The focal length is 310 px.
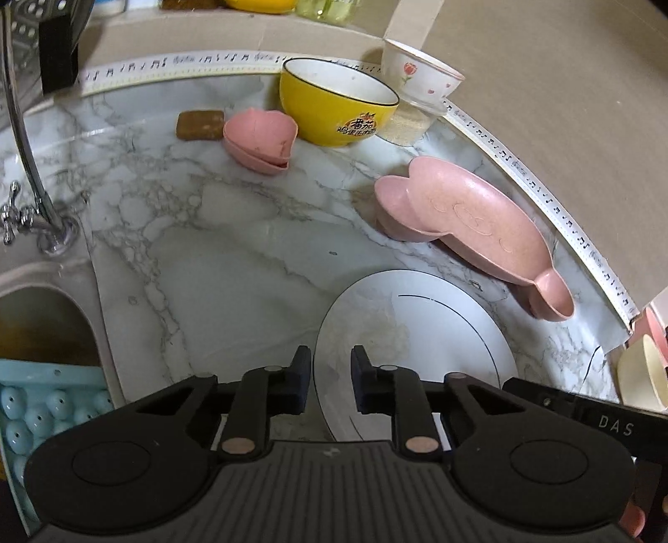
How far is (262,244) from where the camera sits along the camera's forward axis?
220mm

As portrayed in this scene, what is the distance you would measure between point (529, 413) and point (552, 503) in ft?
0.104

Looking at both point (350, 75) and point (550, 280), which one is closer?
point (550, 280)

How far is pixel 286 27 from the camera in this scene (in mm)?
277

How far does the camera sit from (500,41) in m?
0.288

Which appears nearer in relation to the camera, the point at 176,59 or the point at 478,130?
the point at 176,59

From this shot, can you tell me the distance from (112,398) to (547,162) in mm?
473

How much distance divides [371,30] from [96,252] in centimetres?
44.8

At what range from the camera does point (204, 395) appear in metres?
0.077

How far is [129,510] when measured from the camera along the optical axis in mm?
33

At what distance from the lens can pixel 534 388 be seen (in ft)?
0.490

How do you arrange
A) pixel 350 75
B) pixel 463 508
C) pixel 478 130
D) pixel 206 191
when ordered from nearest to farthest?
pixel 463 508 → pixel 206 191 → pixel 350 75 → pixel 478 130

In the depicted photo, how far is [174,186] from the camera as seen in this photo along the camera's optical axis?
0.746 ft

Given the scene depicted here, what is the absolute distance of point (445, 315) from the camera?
0.218 meters

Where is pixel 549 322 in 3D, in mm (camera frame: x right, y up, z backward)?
(235, -54, -279)

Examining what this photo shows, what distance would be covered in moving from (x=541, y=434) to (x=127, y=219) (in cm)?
25.8

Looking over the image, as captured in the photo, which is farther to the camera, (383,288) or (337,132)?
(337,132)

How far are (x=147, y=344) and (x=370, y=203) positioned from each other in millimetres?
221

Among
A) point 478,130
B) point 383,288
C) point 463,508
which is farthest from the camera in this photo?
point 478,130

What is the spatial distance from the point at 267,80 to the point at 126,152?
0.595 feet

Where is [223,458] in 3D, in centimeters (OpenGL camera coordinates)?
(-2.3, -3.9, -5.4)

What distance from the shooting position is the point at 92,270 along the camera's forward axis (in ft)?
0.574

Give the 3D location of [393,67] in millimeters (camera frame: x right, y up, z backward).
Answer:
(72, 244, -312)
